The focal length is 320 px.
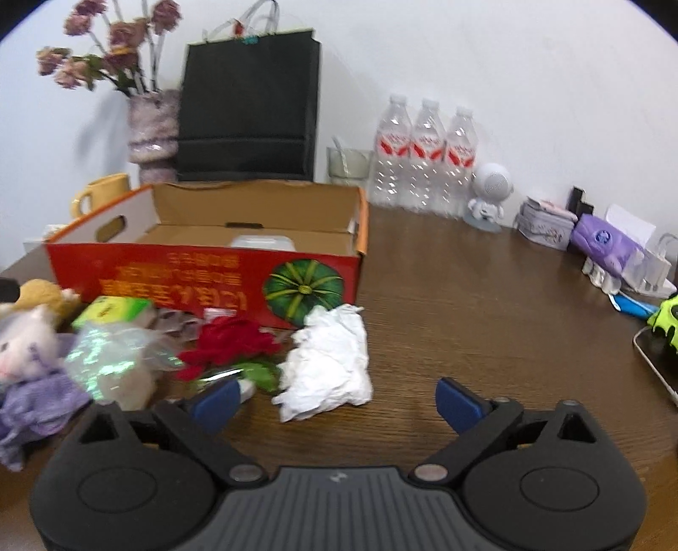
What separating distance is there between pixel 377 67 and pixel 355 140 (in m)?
0.162

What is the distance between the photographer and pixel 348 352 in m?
0.194

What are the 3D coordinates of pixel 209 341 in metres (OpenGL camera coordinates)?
(-0.075, -0.021, -0.170)

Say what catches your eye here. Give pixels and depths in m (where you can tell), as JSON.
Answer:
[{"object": "red flower", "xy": [229, 346], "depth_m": 0.171}, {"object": "crumpled white tissue", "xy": [326, 364], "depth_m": 0.185}, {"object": "glass", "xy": [348, 165]}, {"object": "purple dress", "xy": [45, 404]}, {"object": "white plastic tub", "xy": [263, 242]}, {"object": "purple pack", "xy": [601, 243], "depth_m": 0.386}]

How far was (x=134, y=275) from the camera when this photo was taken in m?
0.229

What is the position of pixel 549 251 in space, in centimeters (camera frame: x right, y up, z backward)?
(40.7, 10.4, -51.0)

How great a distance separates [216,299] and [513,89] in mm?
655

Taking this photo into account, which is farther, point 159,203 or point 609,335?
point 159,203

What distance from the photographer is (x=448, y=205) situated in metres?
0.578

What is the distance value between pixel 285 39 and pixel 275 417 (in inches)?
21.34

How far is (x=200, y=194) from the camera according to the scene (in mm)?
410

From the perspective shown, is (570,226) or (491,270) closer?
(491,270)

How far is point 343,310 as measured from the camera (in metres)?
0.215

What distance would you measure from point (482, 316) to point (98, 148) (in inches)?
37.74

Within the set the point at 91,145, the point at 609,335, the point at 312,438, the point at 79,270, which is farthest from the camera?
the point at 91,145

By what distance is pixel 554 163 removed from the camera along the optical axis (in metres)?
0.517

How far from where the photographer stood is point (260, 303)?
23.9 centimetres

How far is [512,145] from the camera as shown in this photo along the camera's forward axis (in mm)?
518
